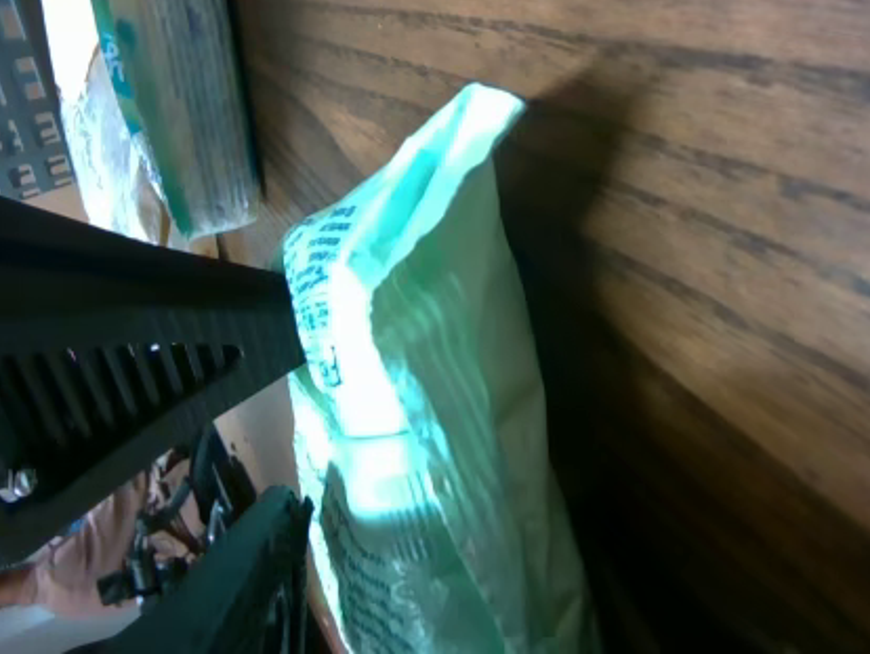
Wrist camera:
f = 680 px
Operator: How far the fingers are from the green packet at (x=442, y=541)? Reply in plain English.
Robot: The straight-line distance between the gripper tips and the green packet at (x=442, y=541) is 2.0 centimetres.
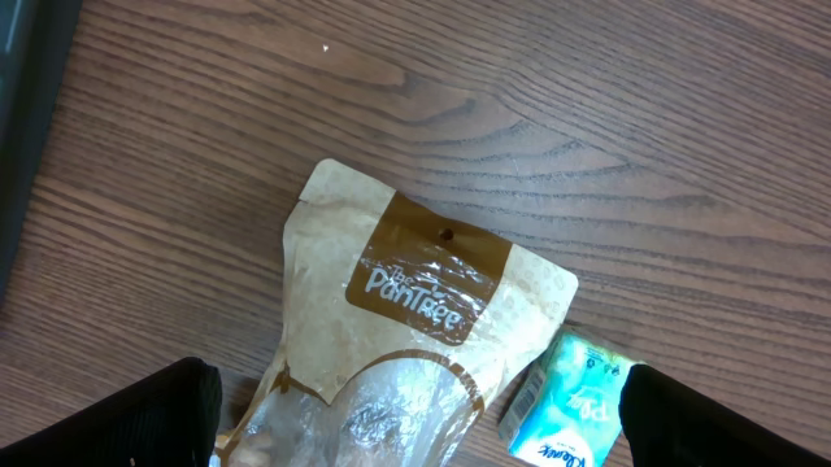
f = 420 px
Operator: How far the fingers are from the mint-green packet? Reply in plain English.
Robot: The straight-line distance between the gripper tips and the mint-green packet is 16.2 centimetres.
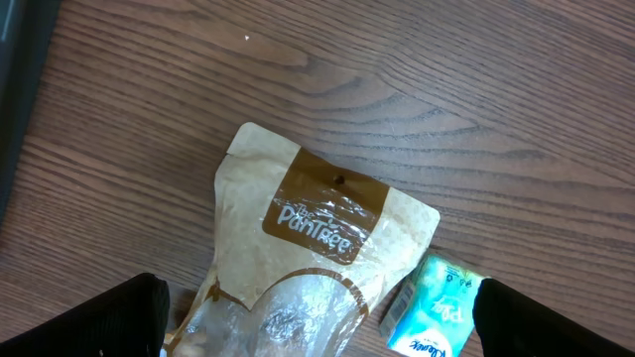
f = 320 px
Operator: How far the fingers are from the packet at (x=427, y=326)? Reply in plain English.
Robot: The straight-line distance between the gripper tips and the packet at (x=427, y=326) is 16.4 centimetres.
